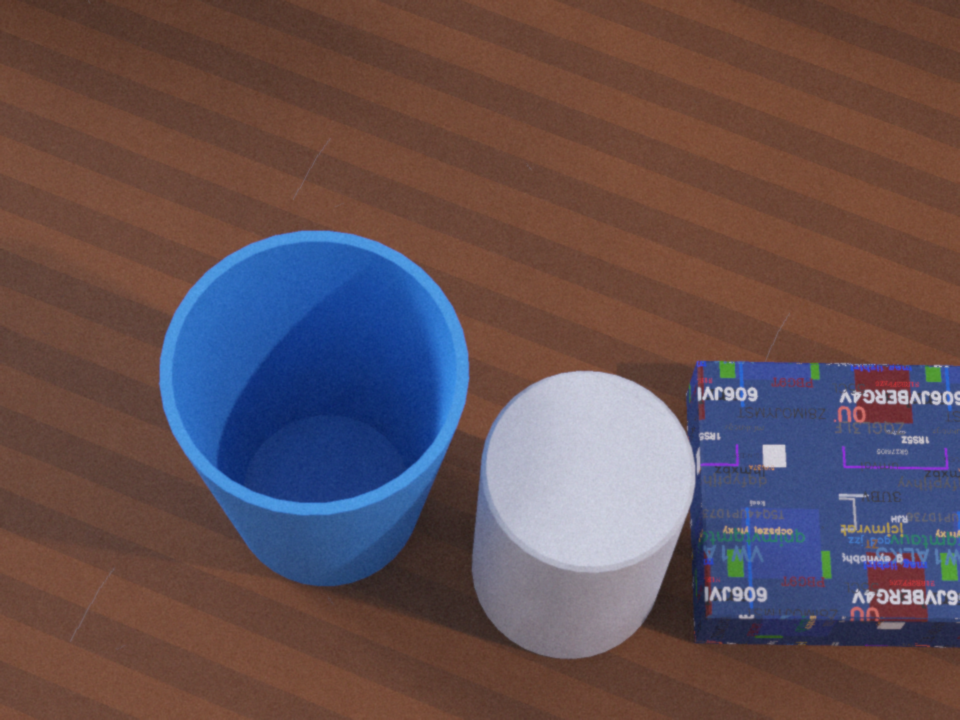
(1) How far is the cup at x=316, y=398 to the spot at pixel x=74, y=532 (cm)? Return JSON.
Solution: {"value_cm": 8}
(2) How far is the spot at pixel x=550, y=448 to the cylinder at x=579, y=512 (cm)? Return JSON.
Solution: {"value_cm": 2}
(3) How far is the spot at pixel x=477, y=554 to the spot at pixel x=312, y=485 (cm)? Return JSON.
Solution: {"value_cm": 6}
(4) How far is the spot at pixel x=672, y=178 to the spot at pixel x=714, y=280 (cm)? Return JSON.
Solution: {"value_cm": 4}
